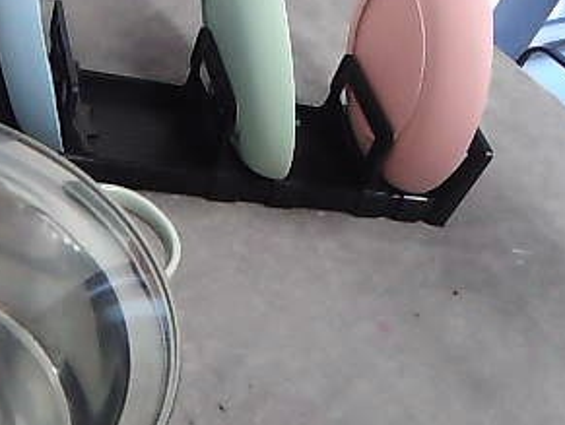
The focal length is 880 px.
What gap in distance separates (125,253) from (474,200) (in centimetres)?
47.6

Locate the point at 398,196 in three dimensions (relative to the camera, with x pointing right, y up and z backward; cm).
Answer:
(9.3, 1.2, -72.1)

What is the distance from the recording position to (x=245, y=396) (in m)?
0.541

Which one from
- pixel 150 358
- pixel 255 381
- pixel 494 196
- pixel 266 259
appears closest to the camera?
pixel 150 358

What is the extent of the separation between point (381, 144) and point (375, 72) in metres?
0.060

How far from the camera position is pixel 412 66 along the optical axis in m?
0.644

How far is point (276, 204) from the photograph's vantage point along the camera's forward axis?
694mm

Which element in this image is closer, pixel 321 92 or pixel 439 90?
pixel 439 90

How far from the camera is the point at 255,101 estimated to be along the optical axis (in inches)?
23.83

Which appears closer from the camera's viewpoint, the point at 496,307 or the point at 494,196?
the point at 496,307

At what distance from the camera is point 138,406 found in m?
0.348

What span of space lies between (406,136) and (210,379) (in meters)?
0.239

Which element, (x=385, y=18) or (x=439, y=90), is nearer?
(x=439, y=90)

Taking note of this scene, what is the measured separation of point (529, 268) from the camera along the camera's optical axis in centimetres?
76.6

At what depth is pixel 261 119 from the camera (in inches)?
24.25

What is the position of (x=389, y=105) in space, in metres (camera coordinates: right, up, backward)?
(0.079, 0.079, -0.680)

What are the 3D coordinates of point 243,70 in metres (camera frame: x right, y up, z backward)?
(-0.026, 0.094, -0.599)

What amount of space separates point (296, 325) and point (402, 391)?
0.279 feet

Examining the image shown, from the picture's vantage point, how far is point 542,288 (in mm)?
751

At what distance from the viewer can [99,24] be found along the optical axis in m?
0.787

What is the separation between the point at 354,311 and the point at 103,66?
0.975 ft

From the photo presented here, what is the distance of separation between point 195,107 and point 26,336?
0.315 metres

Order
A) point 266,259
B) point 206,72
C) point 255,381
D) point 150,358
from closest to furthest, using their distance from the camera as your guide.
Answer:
point 150,358
point 255,381
point 266,259
point 206,72
